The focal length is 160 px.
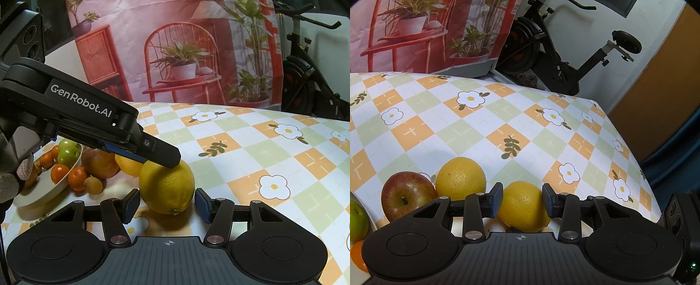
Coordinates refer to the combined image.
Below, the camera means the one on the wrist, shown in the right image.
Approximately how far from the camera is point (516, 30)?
99.7 centimetres

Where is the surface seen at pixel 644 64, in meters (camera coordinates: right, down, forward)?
(0.931, -0.634, 0.853)

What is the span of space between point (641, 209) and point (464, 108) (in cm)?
42.7

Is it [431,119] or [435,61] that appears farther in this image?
[435,61]

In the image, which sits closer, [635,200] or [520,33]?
[635,200]

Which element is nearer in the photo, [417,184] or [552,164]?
[417,184]

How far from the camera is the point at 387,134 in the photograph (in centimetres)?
18.7

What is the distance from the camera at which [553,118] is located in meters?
0.352

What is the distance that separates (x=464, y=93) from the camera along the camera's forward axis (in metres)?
0.304

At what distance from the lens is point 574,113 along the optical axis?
402 mm

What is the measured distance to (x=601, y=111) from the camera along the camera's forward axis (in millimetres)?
490

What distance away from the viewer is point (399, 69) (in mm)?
547

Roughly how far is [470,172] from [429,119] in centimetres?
14.8

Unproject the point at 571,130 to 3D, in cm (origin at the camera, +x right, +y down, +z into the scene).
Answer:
(10.9, -3.9, 34.8)

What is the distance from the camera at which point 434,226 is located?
6.0cm

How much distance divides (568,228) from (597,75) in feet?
4.499

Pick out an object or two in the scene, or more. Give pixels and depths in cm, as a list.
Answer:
- red apple (408,195): 11.3 cm

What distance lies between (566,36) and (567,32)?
3.9 centimetres
